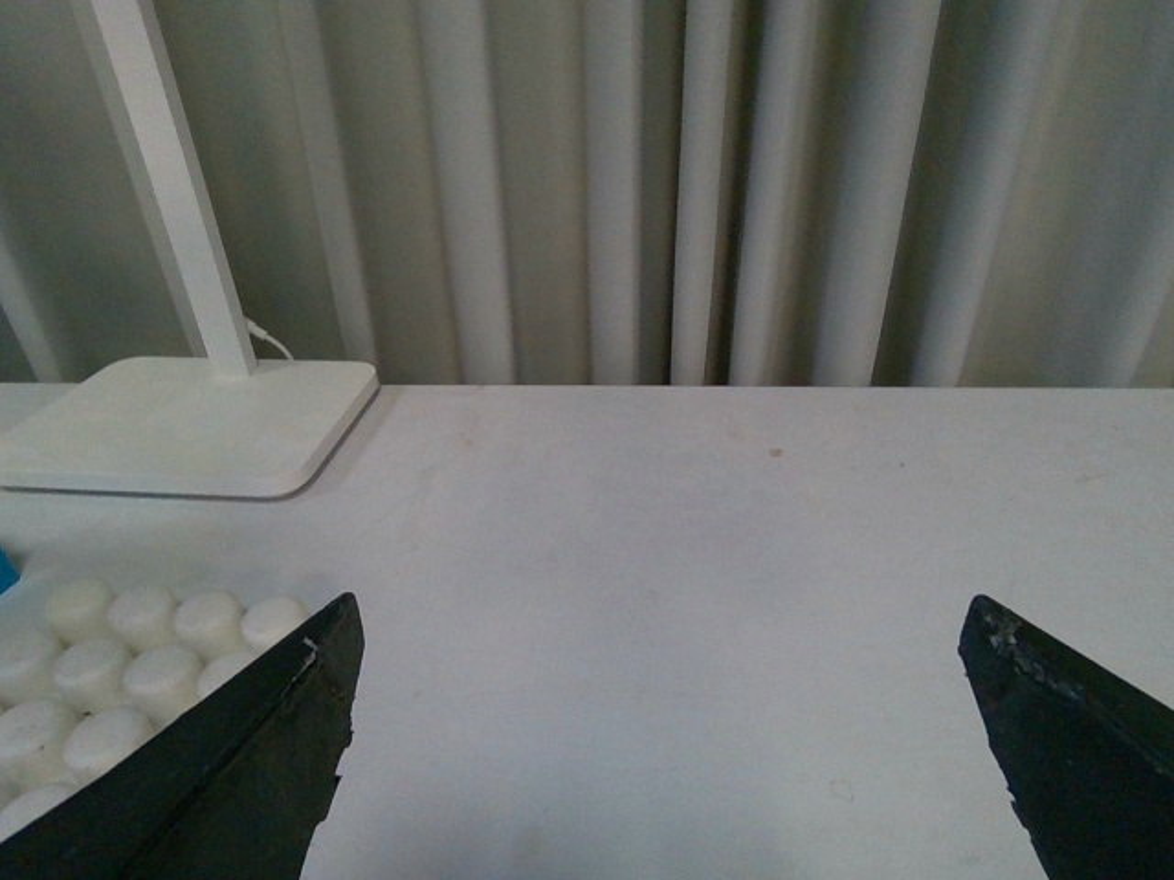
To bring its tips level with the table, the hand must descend one hundred seventy-four millimetres.
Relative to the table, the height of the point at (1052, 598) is zero millimetres.
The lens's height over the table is two hundred forty-six millimetres.
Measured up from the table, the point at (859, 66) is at two hundred ten millimetres.
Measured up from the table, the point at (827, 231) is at one hundred three millimetres.
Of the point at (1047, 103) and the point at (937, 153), the point at (937, 153) is lower.
